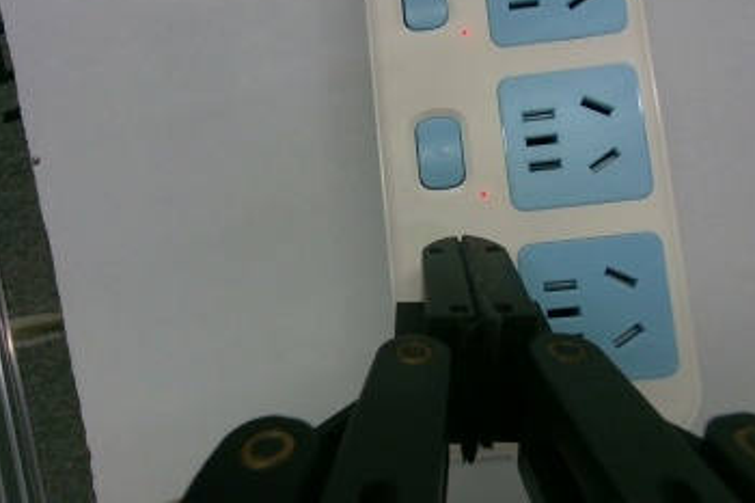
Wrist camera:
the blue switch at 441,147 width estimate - 1.1 cm
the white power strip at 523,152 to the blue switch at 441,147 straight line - 2.0 cm
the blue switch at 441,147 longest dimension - 1.8 cm
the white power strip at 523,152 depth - 11.5 cm
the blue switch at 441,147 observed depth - 11.7 cm
